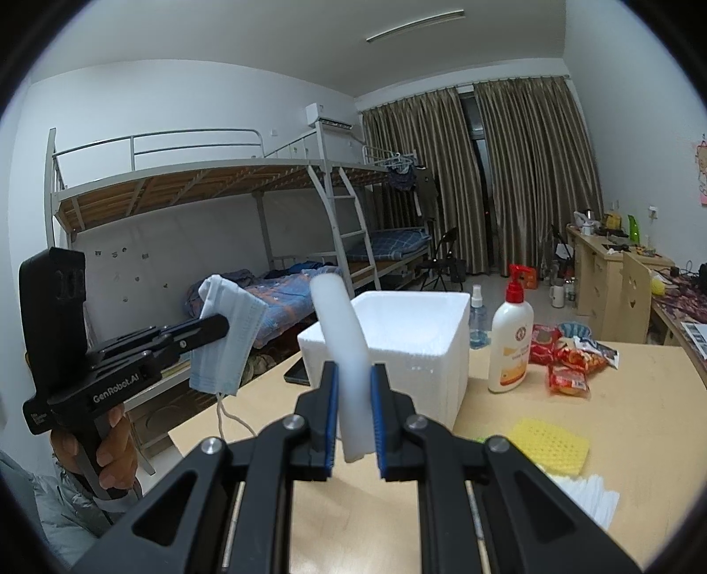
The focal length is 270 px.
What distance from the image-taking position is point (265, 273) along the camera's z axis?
2.710m

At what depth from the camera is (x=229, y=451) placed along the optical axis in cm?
6.4

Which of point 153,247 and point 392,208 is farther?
point 392,208

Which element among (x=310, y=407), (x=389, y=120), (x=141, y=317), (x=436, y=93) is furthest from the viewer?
(x=389, y=120)

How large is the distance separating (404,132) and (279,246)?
8.342ft

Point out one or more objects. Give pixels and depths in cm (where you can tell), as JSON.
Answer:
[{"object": "wooden table", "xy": [641, 398]}, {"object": "mask", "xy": [230, 340], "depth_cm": 17.1}, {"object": "small spray bottle", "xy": [477, 318], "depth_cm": 49.0}, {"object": "open white foam box", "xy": [416, 340]}, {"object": "white foam strip", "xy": [340, 336], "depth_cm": 12.9}, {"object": "lotion pump bottle", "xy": [511, 345], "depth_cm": 33.2}]

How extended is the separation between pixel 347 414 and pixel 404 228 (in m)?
3.963

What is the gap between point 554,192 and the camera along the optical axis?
2.551 m

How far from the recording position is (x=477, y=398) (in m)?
0.369

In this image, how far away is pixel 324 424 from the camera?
3.00 inches

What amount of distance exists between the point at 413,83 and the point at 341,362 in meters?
4.515

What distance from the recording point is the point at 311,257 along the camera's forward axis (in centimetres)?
248.3

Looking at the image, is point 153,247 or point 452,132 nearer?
point 153,247

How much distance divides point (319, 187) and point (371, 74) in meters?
2.721

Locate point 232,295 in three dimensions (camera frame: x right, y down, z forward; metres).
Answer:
(-0.082, -0.004, 0.171)

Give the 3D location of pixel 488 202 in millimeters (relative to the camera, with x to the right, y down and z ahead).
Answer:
(1872, -1369, 3268)

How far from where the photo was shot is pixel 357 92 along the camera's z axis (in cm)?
346.8

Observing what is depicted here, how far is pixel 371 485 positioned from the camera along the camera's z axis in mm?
260
